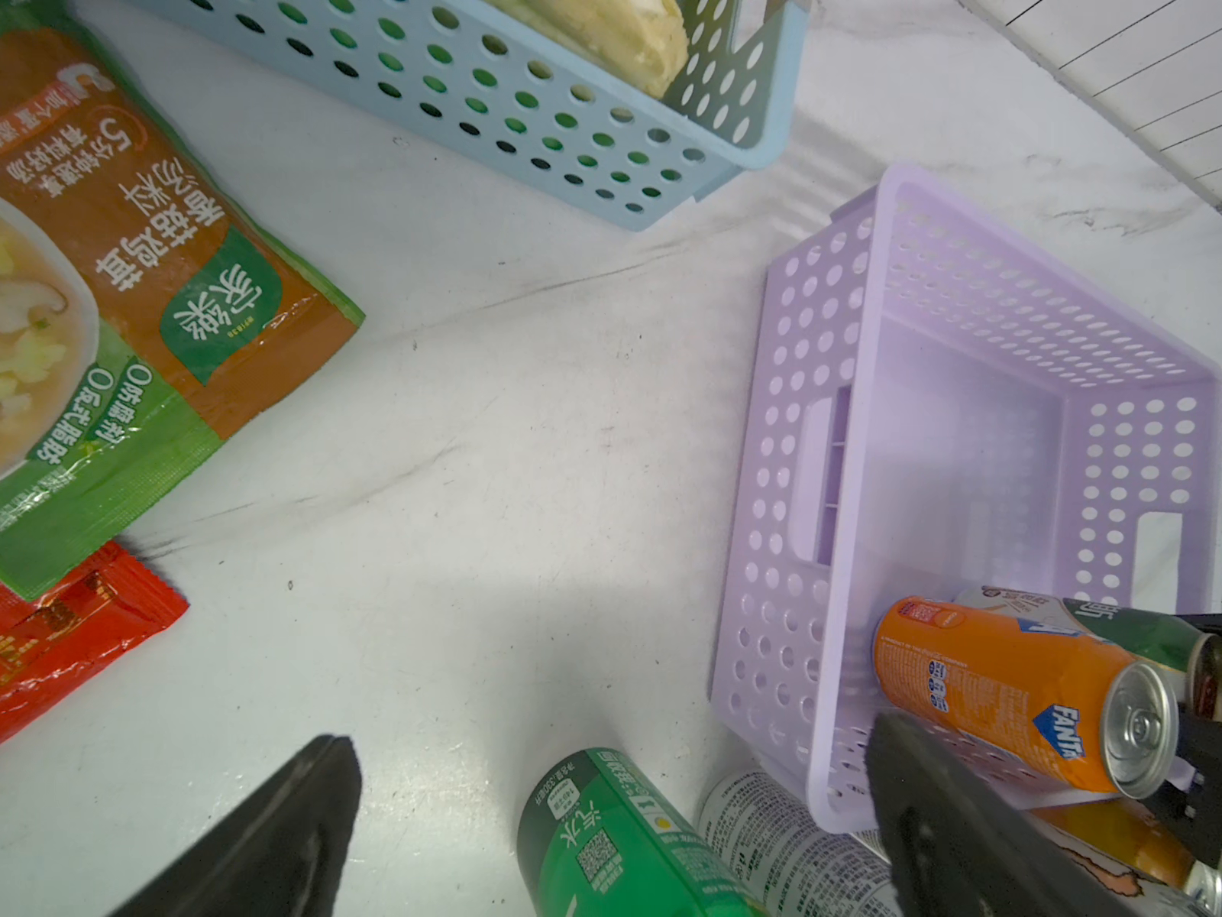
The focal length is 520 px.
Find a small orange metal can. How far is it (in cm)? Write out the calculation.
Location: (1039, 689)
Edges: (1002, 749), (1055, 625)
Size in the image = √((1055 − 1002)² + (749 − 625)²) = 135 px
Real size ≈ 6.1 cm
Distance = focal length × real size ÷ size in the image = 520 × 6.1 ÷ 135 = 23.5 cm
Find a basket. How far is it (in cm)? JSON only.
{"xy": [982, 418], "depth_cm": 36.2}
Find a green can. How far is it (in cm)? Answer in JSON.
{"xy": [611, 854], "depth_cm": 18.0}
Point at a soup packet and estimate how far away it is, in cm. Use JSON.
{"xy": [71, 316], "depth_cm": 15.5}
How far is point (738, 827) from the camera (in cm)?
24.8
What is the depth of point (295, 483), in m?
0.195
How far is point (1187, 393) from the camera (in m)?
0.336
